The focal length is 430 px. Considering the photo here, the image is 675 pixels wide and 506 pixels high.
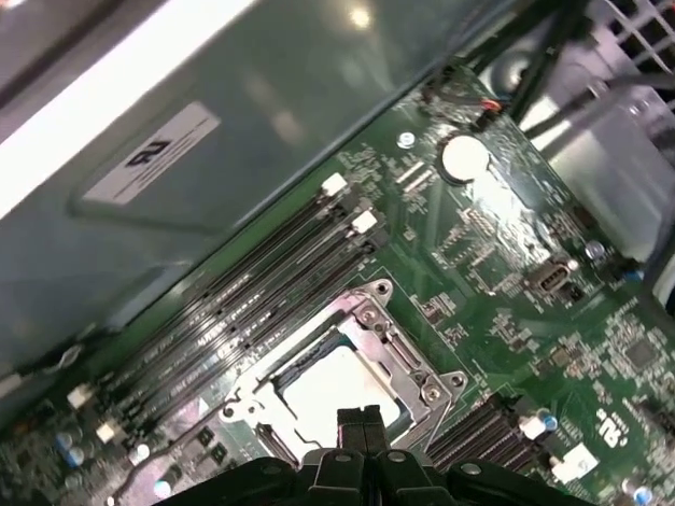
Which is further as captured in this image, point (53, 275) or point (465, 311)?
point (465, 311)

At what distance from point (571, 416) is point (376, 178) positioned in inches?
5.69

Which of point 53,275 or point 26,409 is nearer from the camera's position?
point 53,275

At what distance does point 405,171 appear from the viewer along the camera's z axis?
199mm

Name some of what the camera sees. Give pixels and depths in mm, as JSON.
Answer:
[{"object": "cover", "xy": [397, 345], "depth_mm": 193}, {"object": "cpu", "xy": [333, 389], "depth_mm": 193}]

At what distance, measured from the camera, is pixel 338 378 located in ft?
0.632

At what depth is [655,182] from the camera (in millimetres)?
210

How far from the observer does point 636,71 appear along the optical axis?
20.2 cm

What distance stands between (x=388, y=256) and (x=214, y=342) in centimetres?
9.1

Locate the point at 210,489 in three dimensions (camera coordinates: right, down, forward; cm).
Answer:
(-2.7, 5.1, 9.0)

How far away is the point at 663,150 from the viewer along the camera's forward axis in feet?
0.686

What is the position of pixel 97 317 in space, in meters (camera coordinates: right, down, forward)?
(-0.099, 0.027, 0.175)

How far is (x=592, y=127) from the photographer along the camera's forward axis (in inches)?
8.32

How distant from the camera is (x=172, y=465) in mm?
203

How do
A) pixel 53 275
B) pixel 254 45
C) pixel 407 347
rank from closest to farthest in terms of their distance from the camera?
pixel 254 45, pixel 53 275, pixel 407 347

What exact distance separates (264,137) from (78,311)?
91 millimetres

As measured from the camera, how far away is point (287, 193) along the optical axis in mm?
200

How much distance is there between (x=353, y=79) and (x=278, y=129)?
3.1cm
